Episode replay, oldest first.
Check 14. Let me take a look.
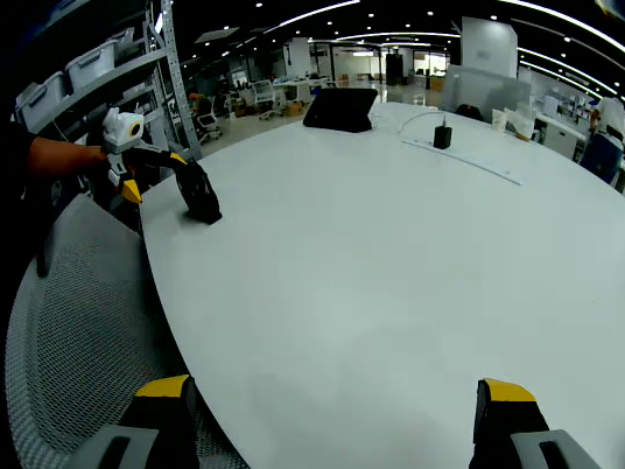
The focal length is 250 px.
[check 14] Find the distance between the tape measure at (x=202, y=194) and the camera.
35.4 cm
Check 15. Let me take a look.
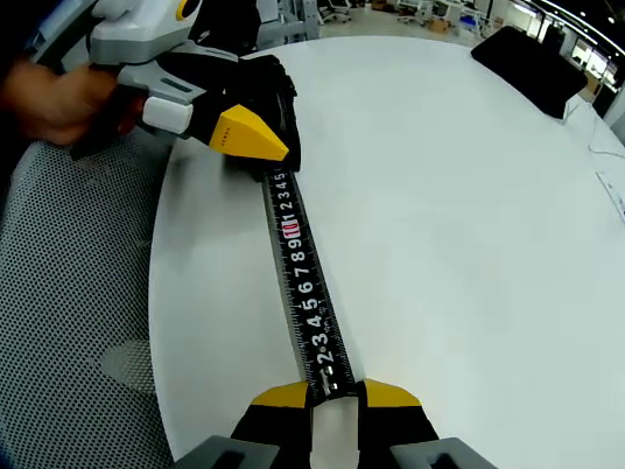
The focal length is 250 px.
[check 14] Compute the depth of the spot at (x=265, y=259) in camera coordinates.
27.6 cm
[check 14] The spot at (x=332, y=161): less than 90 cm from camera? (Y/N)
Y
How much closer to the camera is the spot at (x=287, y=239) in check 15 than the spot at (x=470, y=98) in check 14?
74.4 cm
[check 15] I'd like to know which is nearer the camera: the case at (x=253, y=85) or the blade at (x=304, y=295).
the blade
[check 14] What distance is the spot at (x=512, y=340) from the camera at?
15.0 cm
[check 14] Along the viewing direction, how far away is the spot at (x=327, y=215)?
32.5 cm
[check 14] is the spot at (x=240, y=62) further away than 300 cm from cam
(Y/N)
Y
